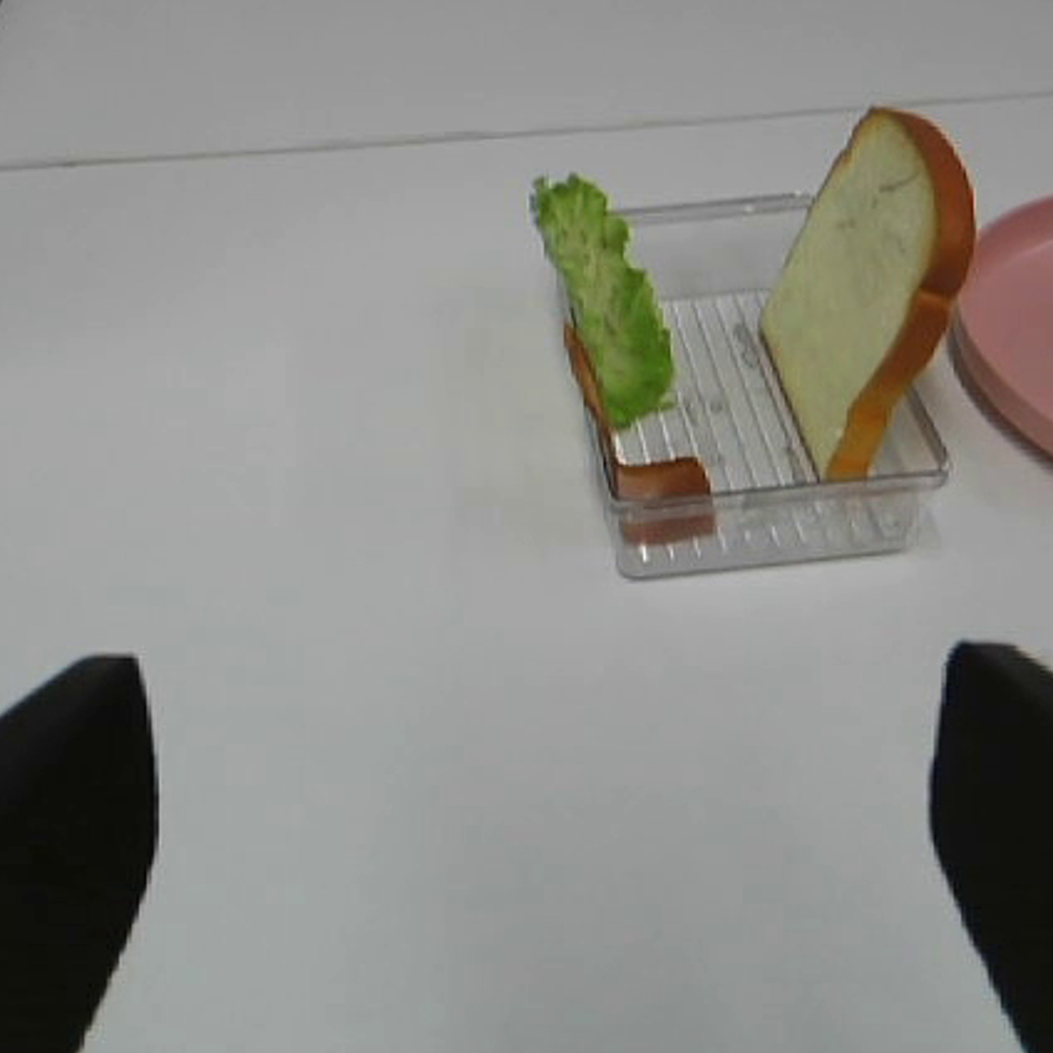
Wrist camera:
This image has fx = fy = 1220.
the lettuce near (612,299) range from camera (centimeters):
56.8
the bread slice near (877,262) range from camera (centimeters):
48.9
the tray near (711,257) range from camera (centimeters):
61.2
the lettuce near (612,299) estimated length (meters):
0.112
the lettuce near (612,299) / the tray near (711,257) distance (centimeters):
7.3
